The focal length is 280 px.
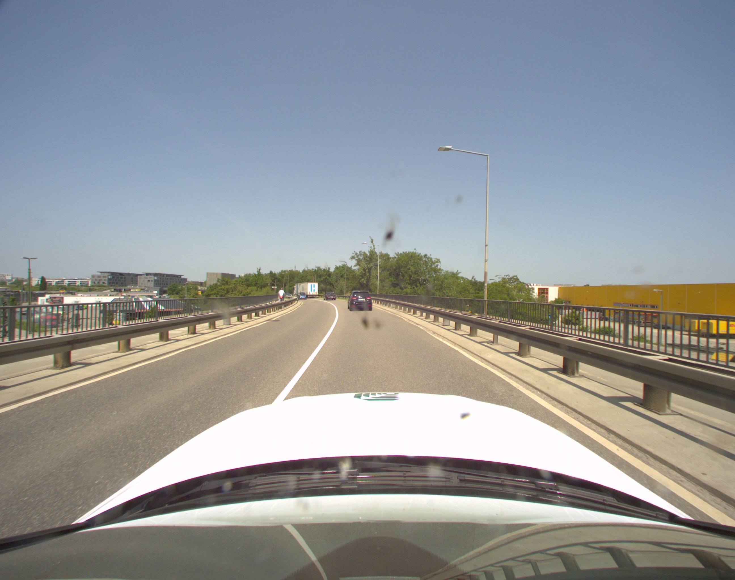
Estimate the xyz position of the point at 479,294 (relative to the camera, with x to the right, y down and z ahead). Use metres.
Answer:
(17.49, 0.91, 44.93)

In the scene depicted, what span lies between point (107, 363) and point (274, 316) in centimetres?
1135

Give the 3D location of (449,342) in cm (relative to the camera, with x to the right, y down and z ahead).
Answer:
(219, 153, 783)

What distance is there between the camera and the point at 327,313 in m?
19.1

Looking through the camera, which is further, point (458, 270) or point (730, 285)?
point (730, 285)

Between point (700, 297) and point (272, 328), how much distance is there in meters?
116

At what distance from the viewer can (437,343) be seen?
7.72 m

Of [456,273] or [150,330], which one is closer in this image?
[150,330]

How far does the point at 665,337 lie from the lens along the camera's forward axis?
567 cm

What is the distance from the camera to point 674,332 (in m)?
5.48

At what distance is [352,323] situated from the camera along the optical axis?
13.0 meters

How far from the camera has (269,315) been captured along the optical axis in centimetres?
1689

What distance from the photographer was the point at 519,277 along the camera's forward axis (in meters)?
52.0

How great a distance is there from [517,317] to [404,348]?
6040 millimetres

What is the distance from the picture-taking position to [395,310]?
65.7 ft

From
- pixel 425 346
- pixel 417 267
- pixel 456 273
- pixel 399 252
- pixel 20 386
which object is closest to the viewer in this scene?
pixel 20 386

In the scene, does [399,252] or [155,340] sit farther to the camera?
[399,252]

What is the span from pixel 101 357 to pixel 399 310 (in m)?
16.1

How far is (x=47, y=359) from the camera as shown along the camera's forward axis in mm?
5697

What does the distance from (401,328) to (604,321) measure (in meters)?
6.28

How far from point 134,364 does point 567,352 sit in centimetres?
822

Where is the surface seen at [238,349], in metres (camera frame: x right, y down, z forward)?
(-3.61, 1.64, 7.41)

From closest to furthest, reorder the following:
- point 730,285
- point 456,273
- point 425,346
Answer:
point 425,346
point 456,273
point 730,285
